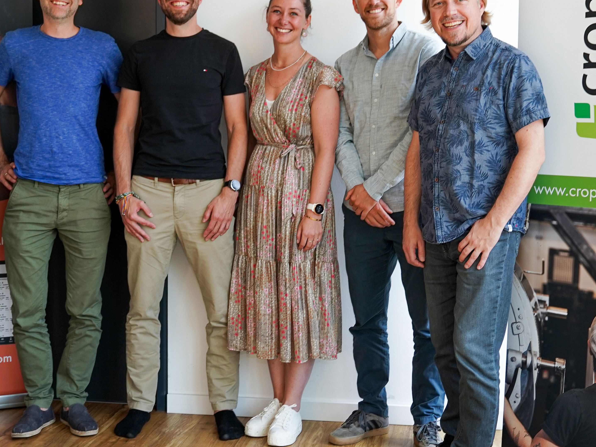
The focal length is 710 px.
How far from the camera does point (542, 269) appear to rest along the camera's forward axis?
2.47m

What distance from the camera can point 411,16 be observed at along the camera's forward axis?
9.87 feet

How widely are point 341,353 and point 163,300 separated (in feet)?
2.72

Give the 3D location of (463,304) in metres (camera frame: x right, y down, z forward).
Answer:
(0.53, 0.26, 2.34)

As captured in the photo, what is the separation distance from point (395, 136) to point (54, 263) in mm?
1691

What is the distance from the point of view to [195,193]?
2876 mm

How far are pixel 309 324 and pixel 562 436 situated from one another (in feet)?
3.18

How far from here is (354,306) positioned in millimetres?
2898

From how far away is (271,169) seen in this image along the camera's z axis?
283 cm

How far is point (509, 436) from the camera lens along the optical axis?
2.61 metres

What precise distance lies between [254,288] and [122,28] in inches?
53.3

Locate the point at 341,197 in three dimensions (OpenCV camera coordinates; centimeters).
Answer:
(19, -12, 311)

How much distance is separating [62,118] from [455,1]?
159cm

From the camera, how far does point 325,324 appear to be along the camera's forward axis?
2.88 meters

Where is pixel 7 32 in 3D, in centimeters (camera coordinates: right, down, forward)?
(-128, -84, 298)

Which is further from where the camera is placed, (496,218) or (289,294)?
(289,294)

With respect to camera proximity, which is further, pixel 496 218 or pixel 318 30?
pixel 318 30

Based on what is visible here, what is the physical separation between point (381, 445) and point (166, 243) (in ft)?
3.88

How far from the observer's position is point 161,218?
2894mm

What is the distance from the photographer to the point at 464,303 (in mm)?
2340

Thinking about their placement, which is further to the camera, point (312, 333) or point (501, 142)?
point (312, 333)
